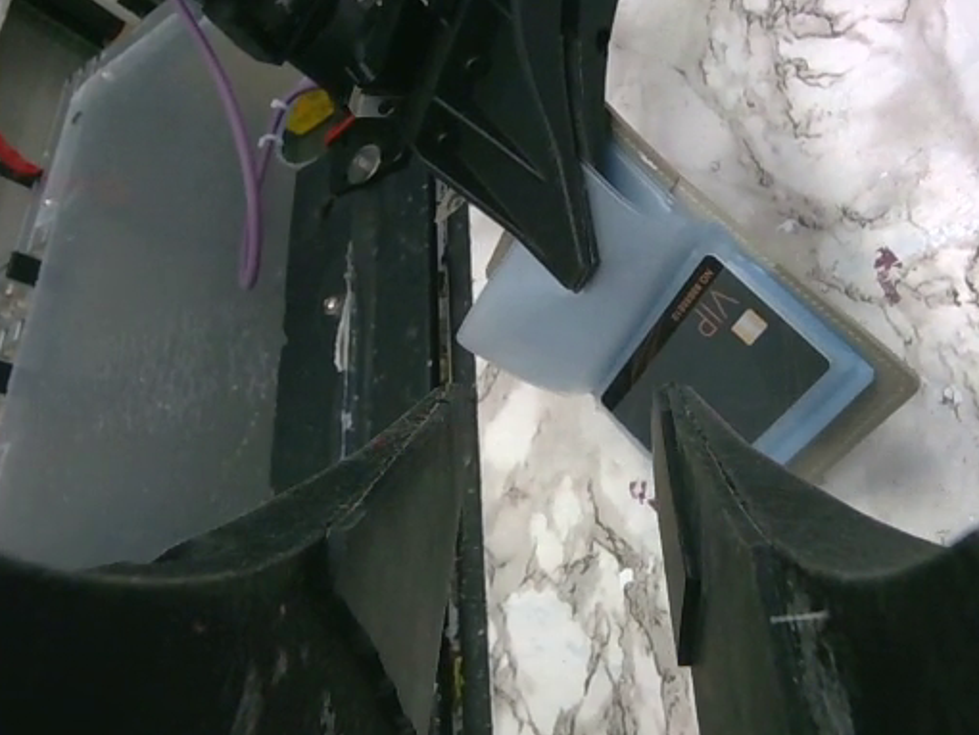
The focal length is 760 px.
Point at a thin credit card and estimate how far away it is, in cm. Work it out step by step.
Position in the image: (720, 342)
Endpoints: (652, 326), (764, 428)
Size in pixels = √((764 - 652)² + (428 - 326)²) = 151 px
Physical size ≈ 5.2 cm
Distance = focal length × physical size / size in pixels = 760 × 5.2 / 151 = 26.2 cm
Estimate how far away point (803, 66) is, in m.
0.360
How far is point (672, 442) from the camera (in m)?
0.128
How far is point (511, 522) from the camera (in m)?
0.351
